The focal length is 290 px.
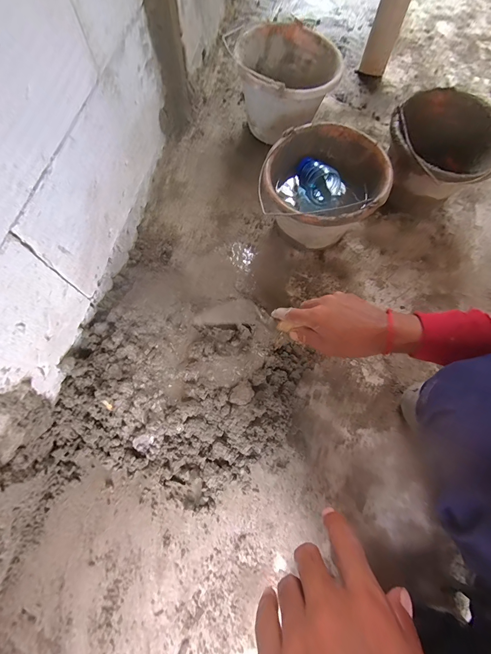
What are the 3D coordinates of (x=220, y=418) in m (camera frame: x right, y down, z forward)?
(-0.041, 0.152, 0.485)

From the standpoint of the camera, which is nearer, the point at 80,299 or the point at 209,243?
the point at 80,299

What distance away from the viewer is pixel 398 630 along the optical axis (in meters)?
0.159

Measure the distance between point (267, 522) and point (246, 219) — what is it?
0.623m

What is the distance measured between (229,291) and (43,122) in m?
0.376

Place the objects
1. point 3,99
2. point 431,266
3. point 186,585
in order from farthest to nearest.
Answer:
point 431,266, point 186,585, point 3,99

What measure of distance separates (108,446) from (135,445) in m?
0.054

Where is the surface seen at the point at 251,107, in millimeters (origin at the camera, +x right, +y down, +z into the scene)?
(14, -515, 687)

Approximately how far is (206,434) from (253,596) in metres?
0.260

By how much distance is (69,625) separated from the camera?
44.3cm

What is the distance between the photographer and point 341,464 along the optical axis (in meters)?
0.528

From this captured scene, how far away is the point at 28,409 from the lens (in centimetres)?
43.8

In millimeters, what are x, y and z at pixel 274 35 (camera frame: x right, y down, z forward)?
(66, -652, 656)

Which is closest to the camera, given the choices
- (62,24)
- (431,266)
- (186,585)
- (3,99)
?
(3,99)

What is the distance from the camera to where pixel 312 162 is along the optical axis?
0.577 meters

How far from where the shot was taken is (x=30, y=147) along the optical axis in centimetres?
36.1

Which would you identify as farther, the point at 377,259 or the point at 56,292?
the point at 377,259

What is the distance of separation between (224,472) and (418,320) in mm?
380

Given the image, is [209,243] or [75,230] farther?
[209,243]

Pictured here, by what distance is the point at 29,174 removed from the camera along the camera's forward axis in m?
0.367

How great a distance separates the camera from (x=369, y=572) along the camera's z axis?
183 millimetres

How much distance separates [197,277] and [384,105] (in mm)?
750

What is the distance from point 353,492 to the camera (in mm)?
517
